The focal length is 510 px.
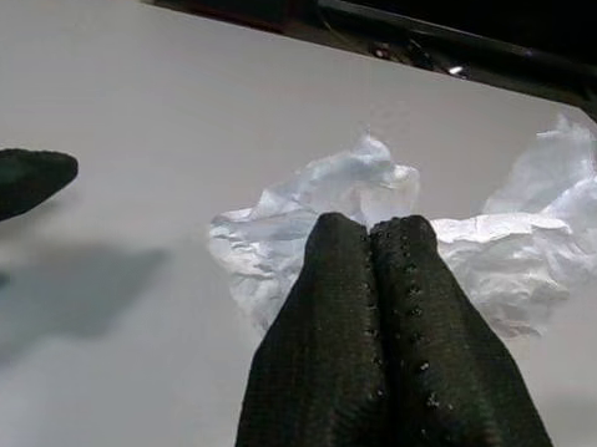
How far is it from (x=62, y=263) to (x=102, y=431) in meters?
0.108

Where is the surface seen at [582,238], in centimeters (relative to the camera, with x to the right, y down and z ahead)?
(6.9, 0.4, 11.8)

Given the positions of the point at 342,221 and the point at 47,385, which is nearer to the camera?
the point at 342,221

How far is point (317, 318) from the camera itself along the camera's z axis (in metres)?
0.064

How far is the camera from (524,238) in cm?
11.6

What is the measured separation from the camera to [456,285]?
74 millimetres

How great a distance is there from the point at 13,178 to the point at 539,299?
0.638 ft

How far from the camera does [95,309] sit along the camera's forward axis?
0.869 feet

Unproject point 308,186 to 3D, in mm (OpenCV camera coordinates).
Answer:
(3, -10, 130)

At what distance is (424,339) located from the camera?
0.063 m

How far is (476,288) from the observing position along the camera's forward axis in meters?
0.115

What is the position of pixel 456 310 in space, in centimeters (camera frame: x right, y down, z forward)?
(2.1, 1.2, 6.6)

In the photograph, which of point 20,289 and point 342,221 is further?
point 20,289

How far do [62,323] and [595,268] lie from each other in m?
0.235

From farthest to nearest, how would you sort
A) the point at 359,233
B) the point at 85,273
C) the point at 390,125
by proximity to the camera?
the point at 390,125, the point at 85,273, the point at 359,233

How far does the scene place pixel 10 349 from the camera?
23.9 centimetres

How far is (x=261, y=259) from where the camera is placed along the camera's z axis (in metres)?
0.127

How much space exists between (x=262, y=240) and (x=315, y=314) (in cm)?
6.7

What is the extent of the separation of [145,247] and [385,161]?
0.220 metres

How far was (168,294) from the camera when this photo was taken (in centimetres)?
28.2

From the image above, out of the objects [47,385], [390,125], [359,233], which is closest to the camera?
[359,233]

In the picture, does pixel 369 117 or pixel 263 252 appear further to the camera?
pixel 369 117

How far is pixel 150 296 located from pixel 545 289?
0.701 ft
